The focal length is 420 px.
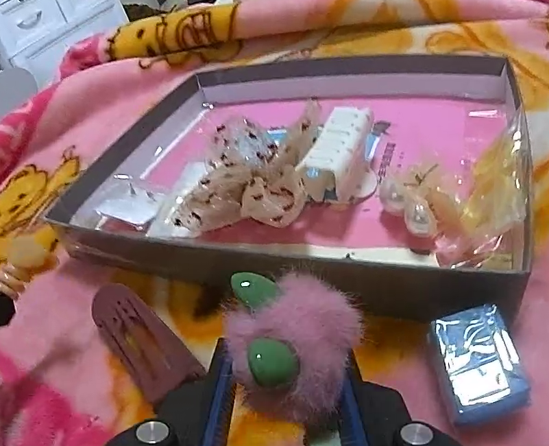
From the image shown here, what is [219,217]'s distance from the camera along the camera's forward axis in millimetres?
238

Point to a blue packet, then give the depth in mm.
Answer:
(482, 371), 130 mm

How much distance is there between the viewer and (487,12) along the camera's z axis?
0.398 meters

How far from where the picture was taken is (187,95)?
16.02 inches

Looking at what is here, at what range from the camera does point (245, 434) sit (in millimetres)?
163

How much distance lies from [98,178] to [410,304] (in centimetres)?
26.2

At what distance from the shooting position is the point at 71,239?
0.891 feet

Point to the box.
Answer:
(287,275)

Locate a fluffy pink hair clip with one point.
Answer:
(294, 340)

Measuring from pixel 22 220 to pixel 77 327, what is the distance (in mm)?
203

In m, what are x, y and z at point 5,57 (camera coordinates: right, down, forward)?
(-0.901, -0.569, 1.122)

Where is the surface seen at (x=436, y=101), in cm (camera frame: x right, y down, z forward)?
(13.2, -10.1, 31.8)

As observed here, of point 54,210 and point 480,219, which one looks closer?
point 480,219

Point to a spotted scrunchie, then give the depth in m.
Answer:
(260, 189), 0.225 m

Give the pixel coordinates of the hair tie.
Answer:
[23,259]

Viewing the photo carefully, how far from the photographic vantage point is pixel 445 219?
204mm

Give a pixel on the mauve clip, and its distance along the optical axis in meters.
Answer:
(143, 347), 0.206 meters

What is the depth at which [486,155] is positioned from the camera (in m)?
0.213

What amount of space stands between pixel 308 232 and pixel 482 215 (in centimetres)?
9.8

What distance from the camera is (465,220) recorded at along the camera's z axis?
0.657 feet

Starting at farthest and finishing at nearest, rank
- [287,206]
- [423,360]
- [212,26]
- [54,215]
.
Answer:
[212,26], [54,215], [287,206], [423,360]

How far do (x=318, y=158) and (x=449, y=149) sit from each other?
102 mm

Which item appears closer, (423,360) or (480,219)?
(423,360)
